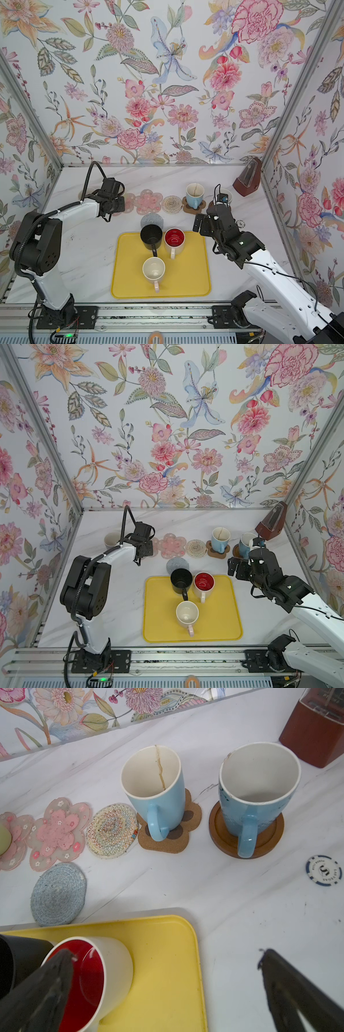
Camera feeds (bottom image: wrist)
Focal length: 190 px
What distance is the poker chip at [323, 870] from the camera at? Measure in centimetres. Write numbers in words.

Twenty-seven centimetres.

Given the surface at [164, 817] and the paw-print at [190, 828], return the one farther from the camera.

The paw-print at [190, 828].

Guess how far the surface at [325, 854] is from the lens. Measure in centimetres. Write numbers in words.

Twenty-eight centimetres.

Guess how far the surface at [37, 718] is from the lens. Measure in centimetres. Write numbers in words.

Forty-seven centimetres.

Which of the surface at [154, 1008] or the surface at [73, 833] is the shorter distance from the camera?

The surface at [154, 1008].

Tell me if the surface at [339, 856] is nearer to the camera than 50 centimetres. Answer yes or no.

Yes.

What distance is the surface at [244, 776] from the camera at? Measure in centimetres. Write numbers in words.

Twenty-five centimetres.

